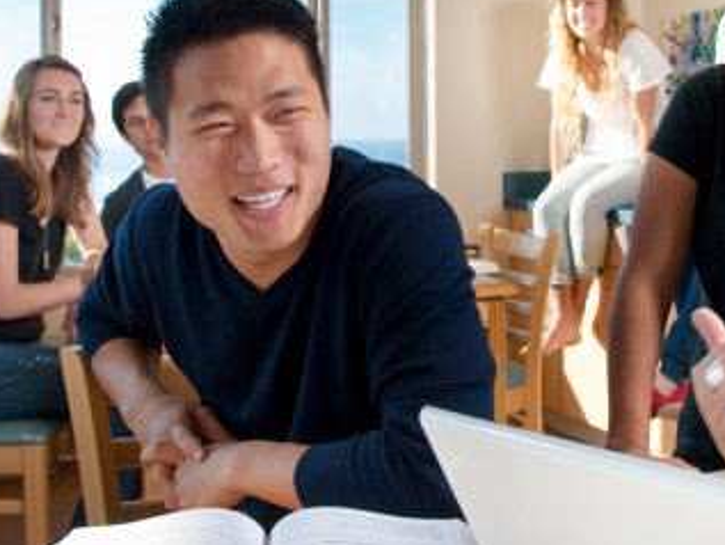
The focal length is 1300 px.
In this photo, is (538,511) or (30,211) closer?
(538,511)

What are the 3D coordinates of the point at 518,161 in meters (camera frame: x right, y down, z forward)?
(0.69, -0.49, 5.71)

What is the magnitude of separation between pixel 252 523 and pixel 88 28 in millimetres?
4366

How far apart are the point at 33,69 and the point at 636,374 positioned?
254cm

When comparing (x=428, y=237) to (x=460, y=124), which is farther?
(x=460, y=124)

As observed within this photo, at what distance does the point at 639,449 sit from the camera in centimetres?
175

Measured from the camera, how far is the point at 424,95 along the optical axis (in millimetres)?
5730

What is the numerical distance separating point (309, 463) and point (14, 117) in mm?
2657

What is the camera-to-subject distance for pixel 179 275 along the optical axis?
5.10 feet

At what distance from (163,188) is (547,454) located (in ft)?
3.48

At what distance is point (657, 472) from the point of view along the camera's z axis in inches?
26.0

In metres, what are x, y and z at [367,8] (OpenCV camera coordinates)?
(0.02, -1.16, 5.65)

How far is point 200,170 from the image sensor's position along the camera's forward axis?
139cm

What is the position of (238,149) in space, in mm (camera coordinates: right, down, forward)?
(-128, -129, 1374)

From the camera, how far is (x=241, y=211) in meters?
1.40

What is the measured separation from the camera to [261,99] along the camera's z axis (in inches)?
54.3

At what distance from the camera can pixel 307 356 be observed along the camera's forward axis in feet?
4.75

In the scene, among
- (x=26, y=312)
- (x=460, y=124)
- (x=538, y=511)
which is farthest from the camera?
(x=460, y=124)

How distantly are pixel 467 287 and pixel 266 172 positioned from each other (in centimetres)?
25

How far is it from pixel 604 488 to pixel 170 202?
3.33 ft

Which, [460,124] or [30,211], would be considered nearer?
[30,211]

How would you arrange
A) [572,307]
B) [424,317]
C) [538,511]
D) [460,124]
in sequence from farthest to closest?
[460,124] → [572,307] → [424,317] → [538,511]

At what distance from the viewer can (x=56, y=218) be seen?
12.7 ft
